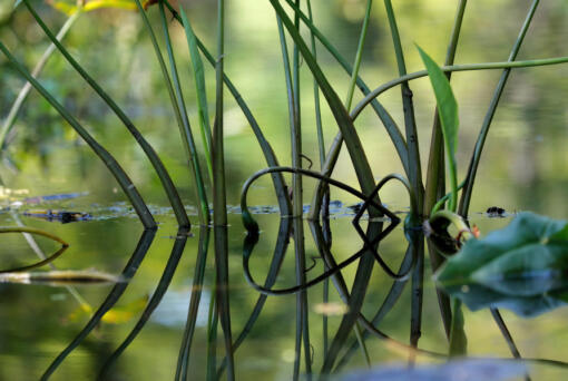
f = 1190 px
The segment joining the thin blade of grass at pixel (199, 87) and the broad green leaf at pixel (446, 118) has a length of 29.1 cm.
The thin blade of grass at pixel (199, 87) has a depth from the camera of 130.5 cm.
Of the spot at pixel (366, 189) and the broad green leaf at pixel (446, 118), the shallower in depth is the broad green leaf at pixel (446, 118).
